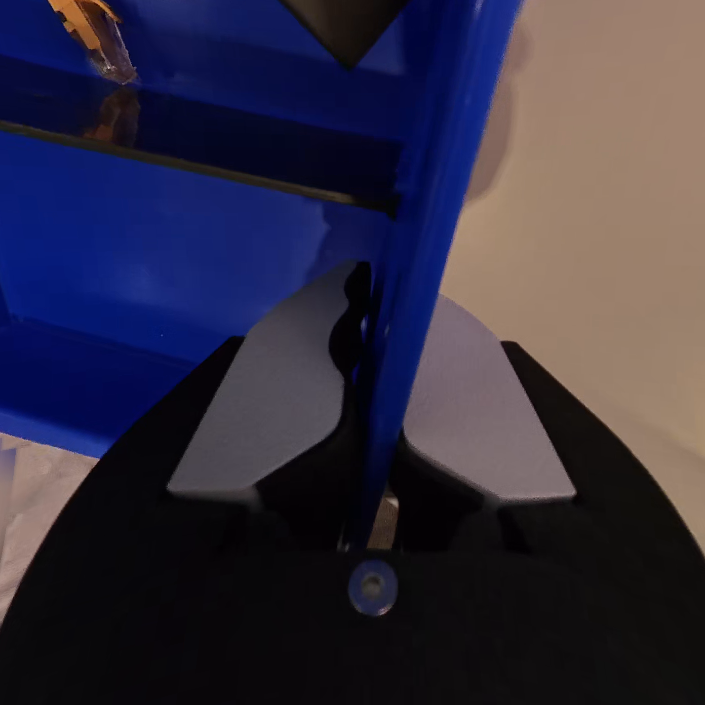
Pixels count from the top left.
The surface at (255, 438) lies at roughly 2.9 in from the camera.
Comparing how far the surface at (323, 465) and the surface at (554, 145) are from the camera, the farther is the surface at (554, 145).
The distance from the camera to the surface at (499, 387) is 3.2 in.
